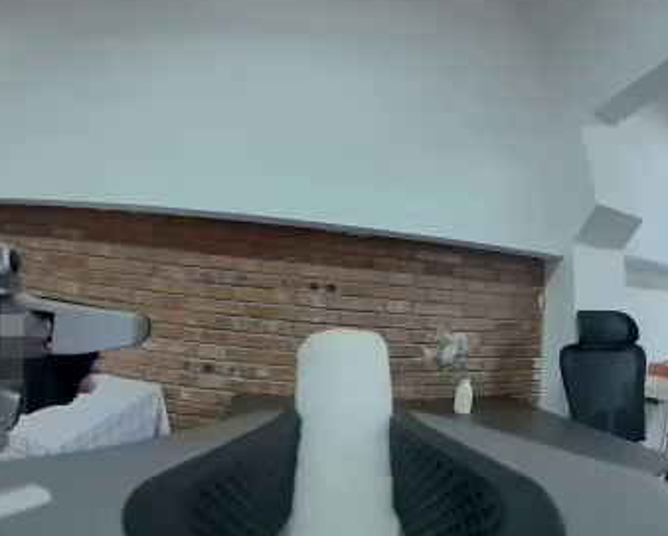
Q: Camera distance of the spot at (554, 360)?
[A] 44 inches
[B] 12 inches
[C] 23 inches
[D] 7 inches
A: [A]
Q: Camera distance of the white cylinder seen at (342, 447)?
[A] 4 inches
[B] 2 inches
A: [A]
Q: Camera distance of the spot at (429, 343)?
[A] 44 inches
[B] 11 inches
[C] 22 inches
A: [A]
Q: Camera distance of the spot at (540, 244)?
[A] 147 inches
[B] 78 inches
[C] 42 inches
A: [C]
Q: Camera distance of the spot at (354, 48)?
[A] 86 inches
[B] 42 inches
[C] 29 inches
[D] 60 inches
A: [B]
